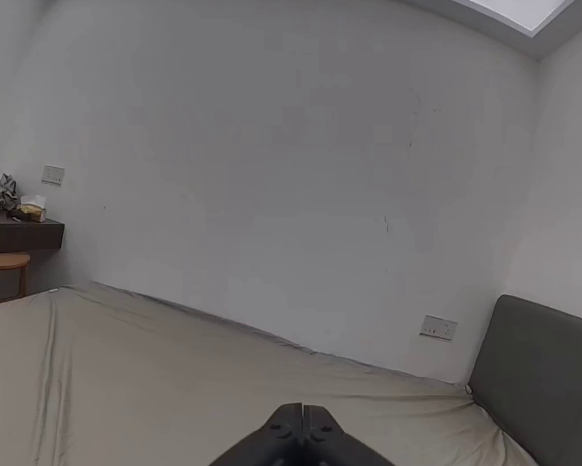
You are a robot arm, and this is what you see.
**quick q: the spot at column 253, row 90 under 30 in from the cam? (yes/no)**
no

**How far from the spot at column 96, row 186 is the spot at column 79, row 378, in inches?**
approximately 45.3 in

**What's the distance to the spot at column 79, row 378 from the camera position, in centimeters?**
approximately 67.8 cm

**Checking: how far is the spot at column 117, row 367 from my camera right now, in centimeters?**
approximately 80.4 cm

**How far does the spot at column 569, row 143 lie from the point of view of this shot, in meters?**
approximately 1.091 m

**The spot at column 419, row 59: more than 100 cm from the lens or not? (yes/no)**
yes

